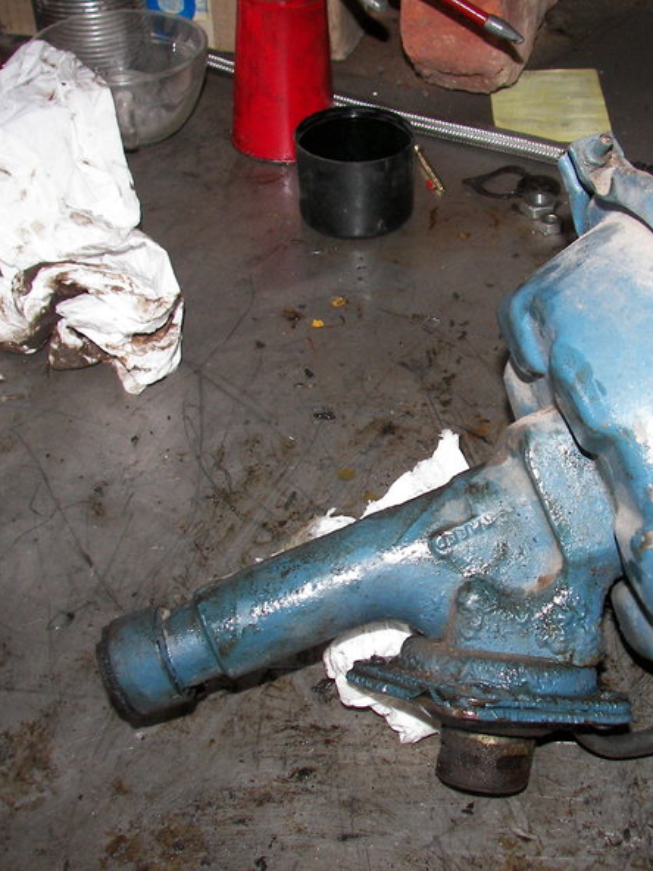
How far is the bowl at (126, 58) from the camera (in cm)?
80.3
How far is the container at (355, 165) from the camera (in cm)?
72.8
